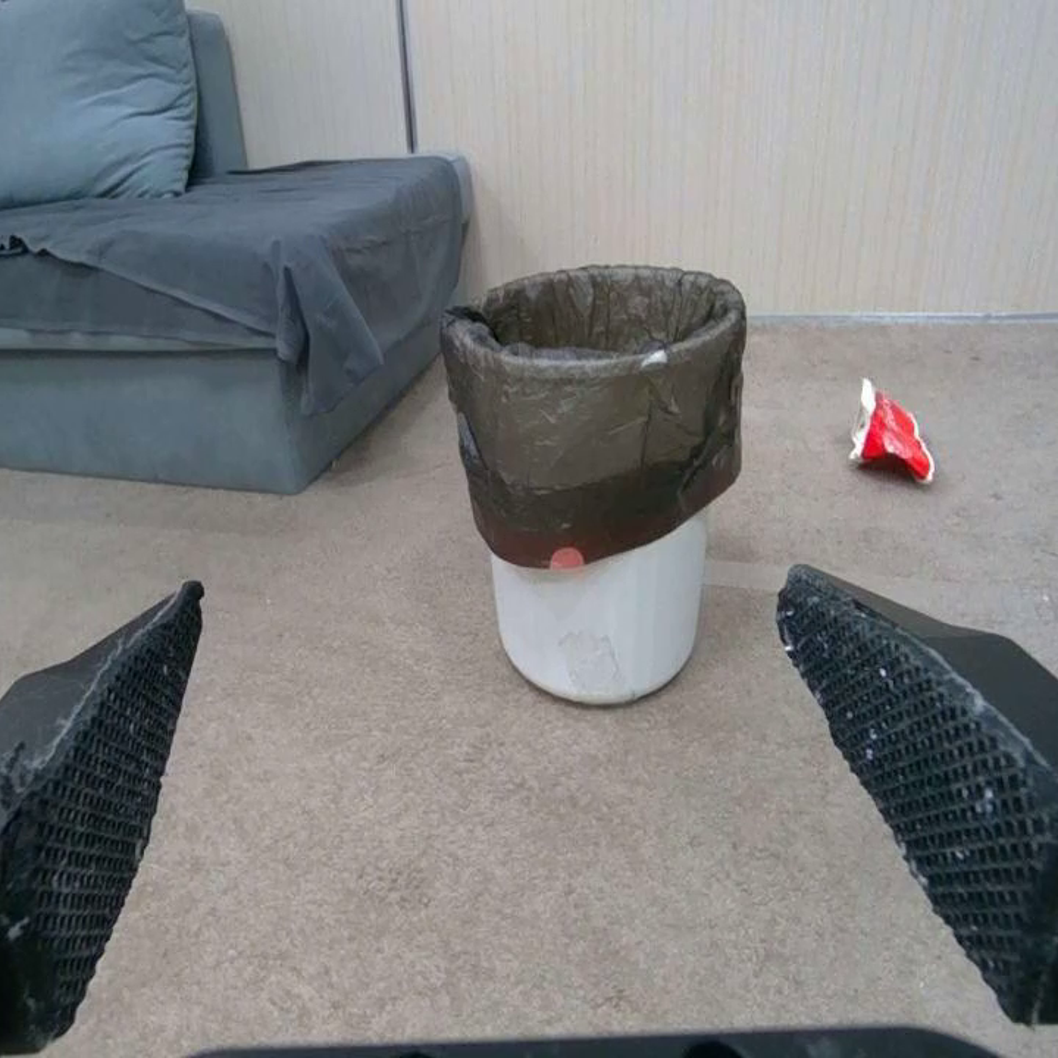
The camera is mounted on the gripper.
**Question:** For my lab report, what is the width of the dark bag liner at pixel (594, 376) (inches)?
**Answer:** 9.2

